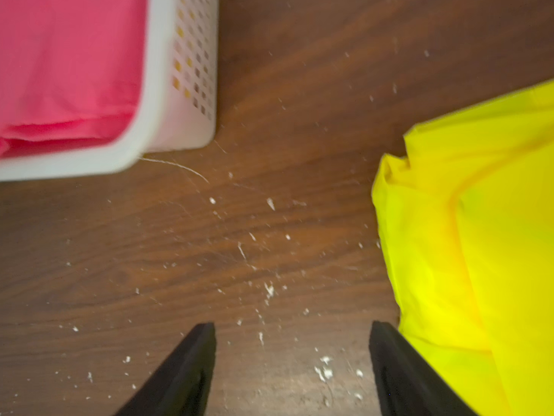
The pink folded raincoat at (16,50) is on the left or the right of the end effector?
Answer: Left
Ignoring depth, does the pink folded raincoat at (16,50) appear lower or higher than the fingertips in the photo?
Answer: Higher
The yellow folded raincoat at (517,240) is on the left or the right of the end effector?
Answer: Right
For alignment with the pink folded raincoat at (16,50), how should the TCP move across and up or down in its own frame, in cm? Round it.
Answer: Left 17 cm, up 9 cm
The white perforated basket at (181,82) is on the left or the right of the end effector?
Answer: Left
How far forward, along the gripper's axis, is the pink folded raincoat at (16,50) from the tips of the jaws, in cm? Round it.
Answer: 12 cm
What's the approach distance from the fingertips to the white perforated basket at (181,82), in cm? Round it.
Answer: 11 cm
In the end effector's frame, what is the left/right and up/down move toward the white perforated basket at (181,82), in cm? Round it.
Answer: Left 7 cm, up 7 cm
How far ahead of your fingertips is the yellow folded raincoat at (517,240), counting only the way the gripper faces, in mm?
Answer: 51 mm
